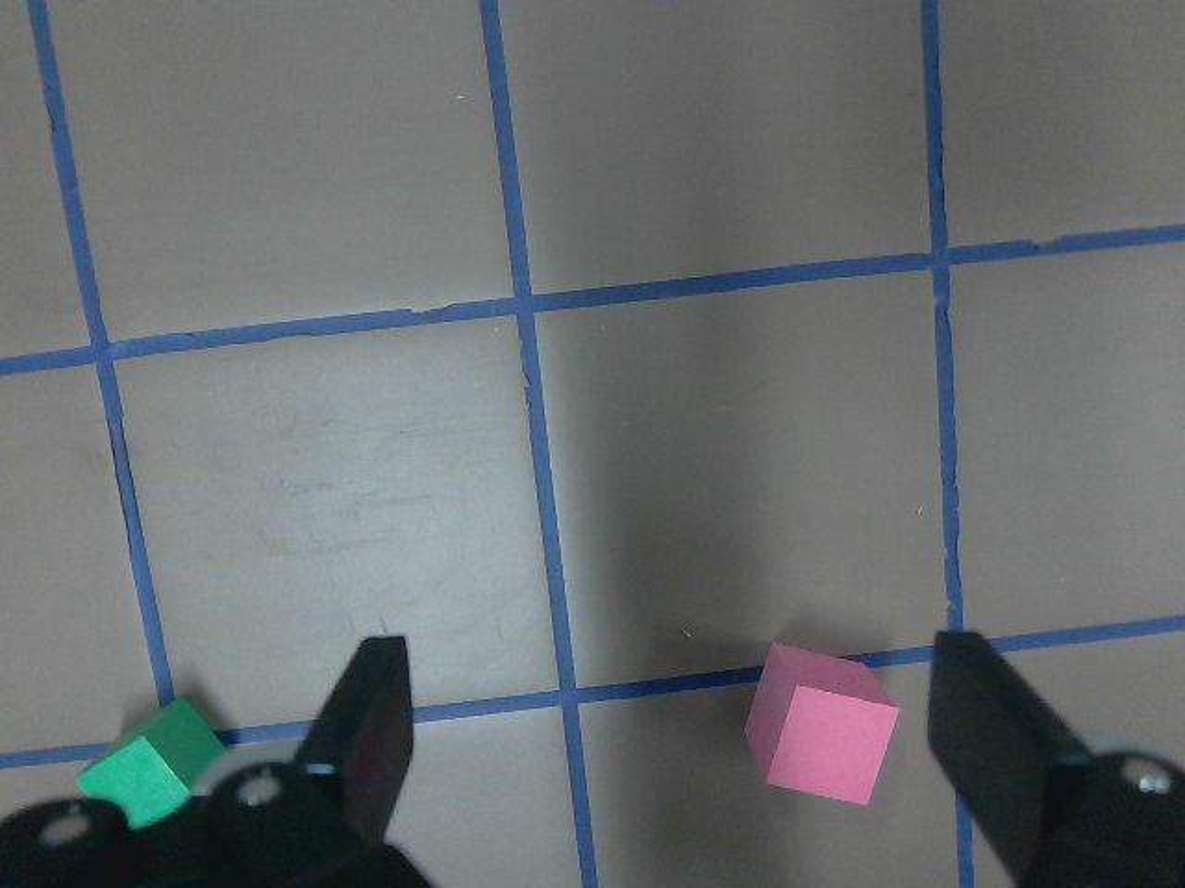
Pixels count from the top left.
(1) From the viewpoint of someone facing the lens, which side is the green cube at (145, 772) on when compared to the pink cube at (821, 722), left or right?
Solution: Right.
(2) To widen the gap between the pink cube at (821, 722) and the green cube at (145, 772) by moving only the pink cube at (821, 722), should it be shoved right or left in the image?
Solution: Right.
